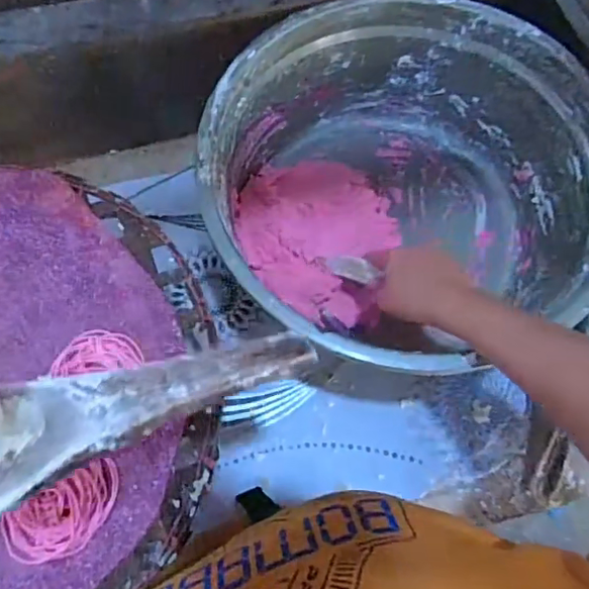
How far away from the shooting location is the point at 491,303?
450 millimetres

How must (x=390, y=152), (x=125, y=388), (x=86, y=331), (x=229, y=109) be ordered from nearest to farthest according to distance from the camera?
(x=125, y=388)
(x=86, y=331)
(x=229, y=109)
(x=390, y=152)

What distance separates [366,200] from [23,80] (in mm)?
440

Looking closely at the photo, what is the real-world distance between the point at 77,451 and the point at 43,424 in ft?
0.065

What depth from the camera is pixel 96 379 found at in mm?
267

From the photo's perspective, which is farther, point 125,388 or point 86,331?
point 86,331

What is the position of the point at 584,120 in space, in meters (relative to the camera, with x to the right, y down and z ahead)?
(0.297, -0.183, 0.606)

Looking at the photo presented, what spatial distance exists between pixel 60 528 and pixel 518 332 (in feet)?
1.160

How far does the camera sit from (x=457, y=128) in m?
0.751

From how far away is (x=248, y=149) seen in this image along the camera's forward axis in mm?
669

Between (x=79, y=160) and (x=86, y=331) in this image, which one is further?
(x=79, y=160)

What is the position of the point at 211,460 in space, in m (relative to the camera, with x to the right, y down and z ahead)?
(-0.062, 0.118, 0.418)

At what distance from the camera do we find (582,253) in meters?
0.582

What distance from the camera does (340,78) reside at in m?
0.707

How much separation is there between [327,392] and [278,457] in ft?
0.290

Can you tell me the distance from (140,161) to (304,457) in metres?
0.422

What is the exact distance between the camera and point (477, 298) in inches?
17.93

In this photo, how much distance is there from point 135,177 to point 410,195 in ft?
1.161

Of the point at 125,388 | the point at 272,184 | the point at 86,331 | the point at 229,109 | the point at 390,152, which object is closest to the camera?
the point at 125,388

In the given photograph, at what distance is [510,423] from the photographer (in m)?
0.642

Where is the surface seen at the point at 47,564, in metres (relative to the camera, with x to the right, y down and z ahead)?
(-0.169, 0.181, 0.387)

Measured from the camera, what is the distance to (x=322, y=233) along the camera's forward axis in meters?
0.630

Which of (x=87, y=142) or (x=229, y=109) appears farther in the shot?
(x=87, y=142)
